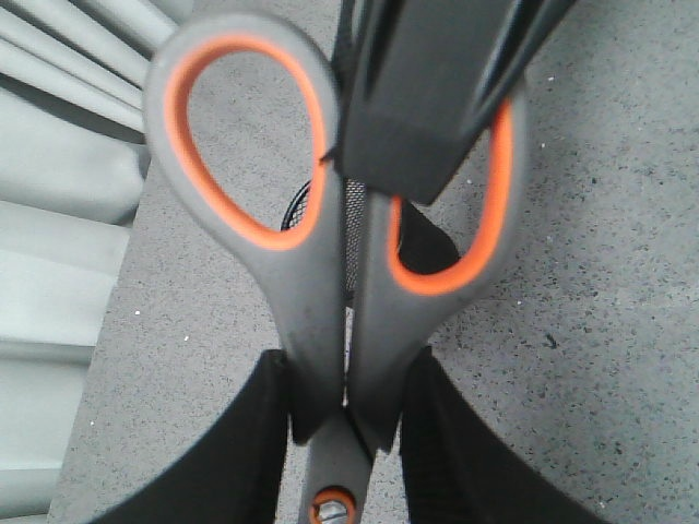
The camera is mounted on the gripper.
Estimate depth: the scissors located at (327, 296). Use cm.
approx. 10.6 centimeters
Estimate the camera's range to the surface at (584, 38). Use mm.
approx. 384 millimeters
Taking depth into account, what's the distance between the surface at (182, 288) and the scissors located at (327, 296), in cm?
approx. 42.5 centimeters
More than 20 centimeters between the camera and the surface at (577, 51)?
yes
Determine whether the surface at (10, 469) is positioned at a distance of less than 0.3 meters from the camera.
no
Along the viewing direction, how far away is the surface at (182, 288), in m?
approx. 0.502 meters
